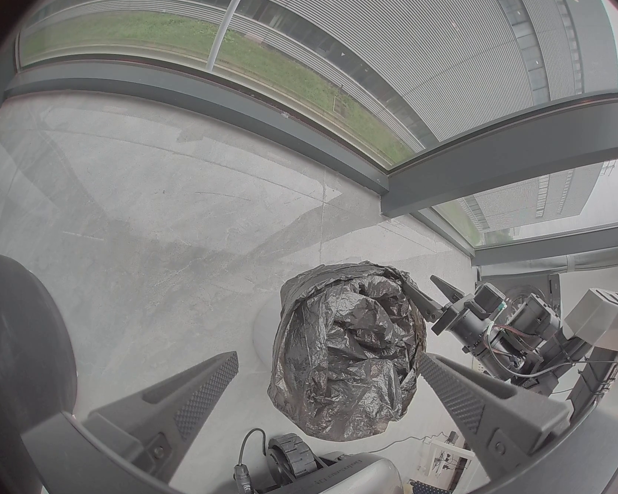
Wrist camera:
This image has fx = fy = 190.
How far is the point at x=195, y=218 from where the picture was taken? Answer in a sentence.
In this image, the depth of the point at x=195, y=218 is roughly 13.5 in.

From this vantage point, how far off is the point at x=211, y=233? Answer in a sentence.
From the viewpoint of this photo, the point at x=211, y=233 is 14.0 in away.

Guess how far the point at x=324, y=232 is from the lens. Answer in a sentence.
The camera sees the point at x=324, y=232 at a depth of 19.3 in.

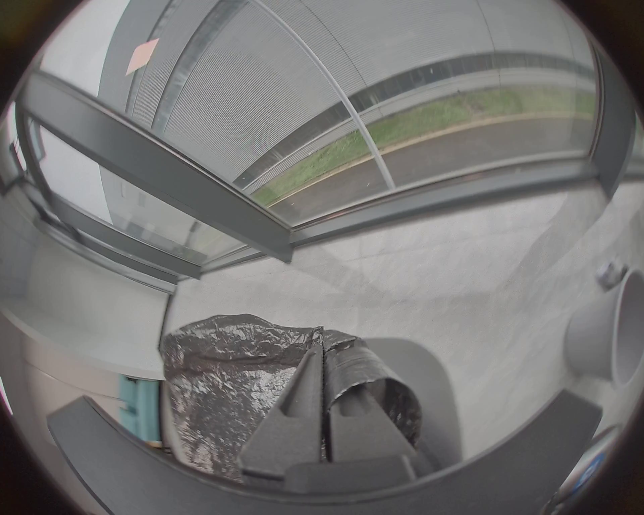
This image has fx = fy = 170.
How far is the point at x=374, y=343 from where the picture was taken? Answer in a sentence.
In this image, the depth of the point at x=374, y=343 is roughly 18.8 in.

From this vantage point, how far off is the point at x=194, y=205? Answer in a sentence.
From the viewpoint of this photo, the point at x=194, y=205 is 15.3 in away.

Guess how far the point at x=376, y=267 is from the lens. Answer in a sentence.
The camera sees the point at x=376, y=267 at a depth of 22.1 in.

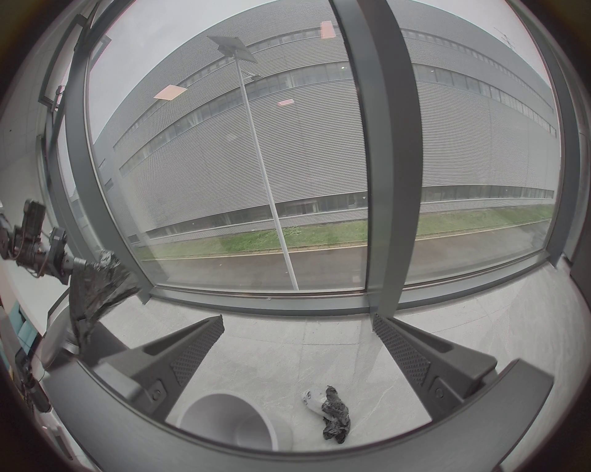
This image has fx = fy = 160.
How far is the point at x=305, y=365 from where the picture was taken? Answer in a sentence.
In this image, the depth of the point at x=305, y=365 is roughly 17.4 in.

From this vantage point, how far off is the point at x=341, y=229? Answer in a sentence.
From the viewpoint of this photo, the point at x=341, y=229 is 19.6 in away.

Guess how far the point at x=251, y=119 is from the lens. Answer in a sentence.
The camera sees the point at x=251, y=119 at a depth of 14.5 in.

